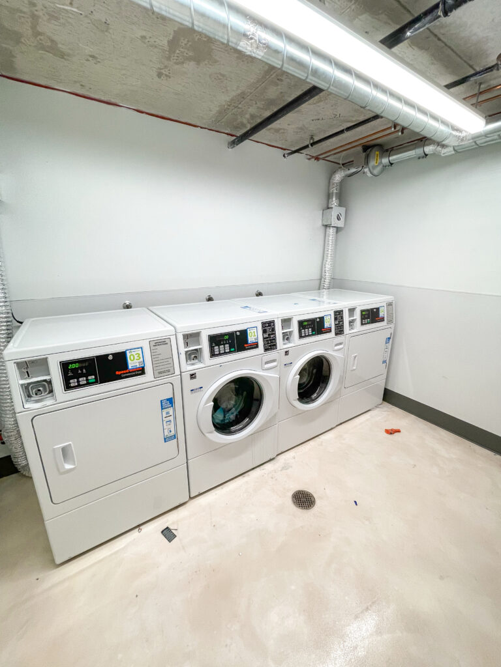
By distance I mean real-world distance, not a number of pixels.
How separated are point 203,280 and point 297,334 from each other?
99cm

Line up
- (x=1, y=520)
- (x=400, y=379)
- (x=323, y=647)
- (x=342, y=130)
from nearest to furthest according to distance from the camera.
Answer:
(x=323, y=647) → (x=1, y=520) → (x=342, y=130) → (x=400, y=379)

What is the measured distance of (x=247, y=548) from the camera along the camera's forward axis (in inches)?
58.1

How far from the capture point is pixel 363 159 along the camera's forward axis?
2750 mm

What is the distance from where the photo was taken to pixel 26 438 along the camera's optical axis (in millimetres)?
1152

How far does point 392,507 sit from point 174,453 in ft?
4.76

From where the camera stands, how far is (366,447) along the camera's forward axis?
7.46 feet

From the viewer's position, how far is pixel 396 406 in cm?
287

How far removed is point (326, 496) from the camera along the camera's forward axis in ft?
5.94

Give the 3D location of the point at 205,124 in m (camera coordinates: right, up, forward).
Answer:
(-0.34, 1.61, 2.05)

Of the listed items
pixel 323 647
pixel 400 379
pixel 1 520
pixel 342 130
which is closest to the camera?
pixel 323 647

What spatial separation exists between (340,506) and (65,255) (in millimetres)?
2467

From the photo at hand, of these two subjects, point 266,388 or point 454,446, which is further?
point 454,446

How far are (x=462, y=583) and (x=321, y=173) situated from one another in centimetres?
337

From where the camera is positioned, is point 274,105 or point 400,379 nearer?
point 274,105

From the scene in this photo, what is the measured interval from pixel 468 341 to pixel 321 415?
140cm

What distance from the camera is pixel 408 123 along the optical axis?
156 cm

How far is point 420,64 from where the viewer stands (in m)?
1.49

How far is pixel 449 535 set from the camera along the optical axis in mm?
1568

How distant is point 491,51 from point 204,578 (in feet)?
10.1

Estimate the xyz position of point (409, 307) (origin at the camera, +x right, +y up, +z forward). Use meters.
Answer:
(1.56, 0.26, 2.61)

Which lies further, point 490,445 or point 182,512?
point 490,445

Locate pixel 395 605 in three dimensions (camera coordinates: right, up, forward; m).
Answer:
(0.68, -1.28, 1.25)
